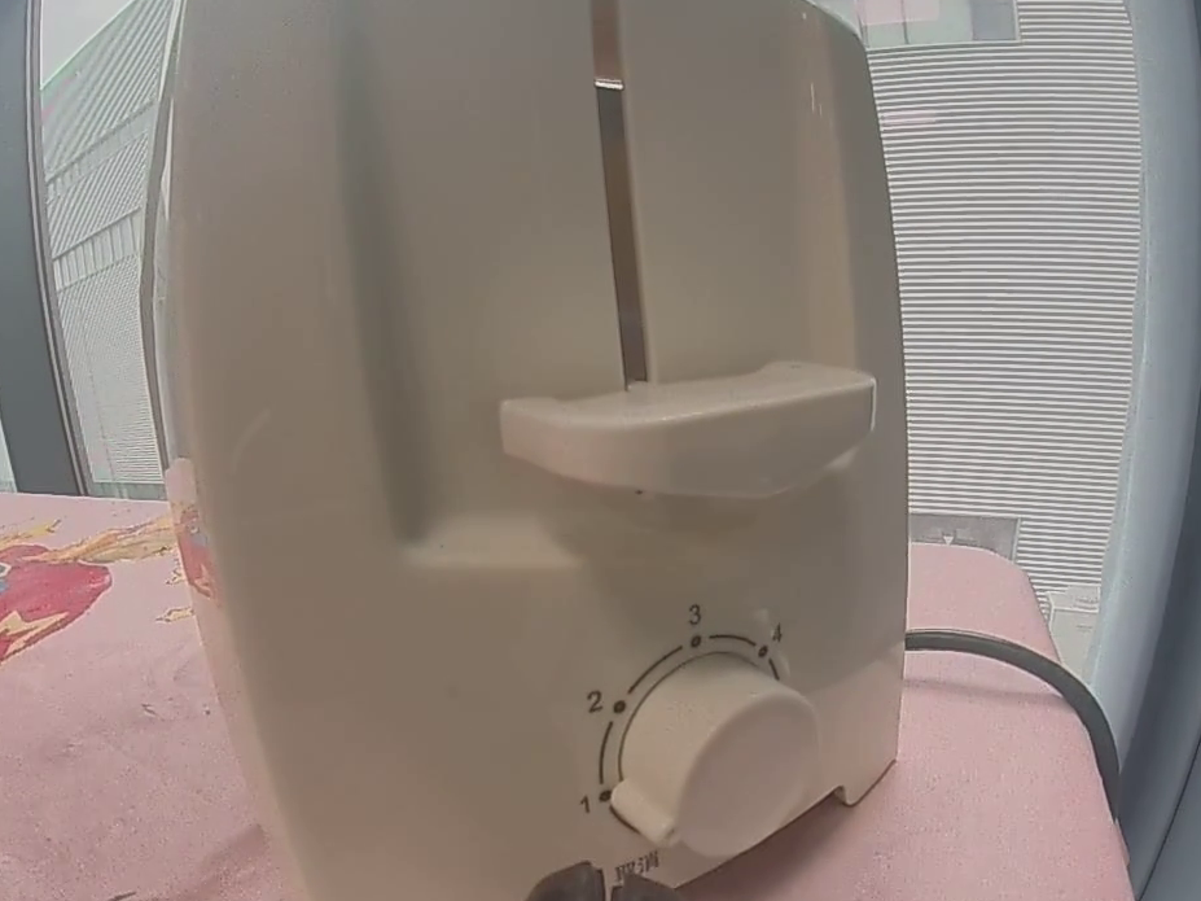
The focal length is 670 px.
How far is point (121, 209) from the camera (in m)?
1.09
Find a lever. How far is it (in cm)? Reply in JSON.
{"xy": [684, 431], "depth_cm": 7.4}
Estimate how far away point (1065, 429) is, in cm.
53.9
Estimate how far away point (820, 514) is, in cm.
11.3
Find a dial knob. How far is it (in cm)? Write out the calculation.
Pixel: (709, 762)
Edge pixels: (625, 823), (801, 695)
Size in the image = sqrt((801 - 625)^2 + (823 - 695)^2) = 218 px
Physical size ≈ 3.3 cm
Depth = focal length * physical size / size in the image = 670 * 3.3 / 218 = 10.1 cm
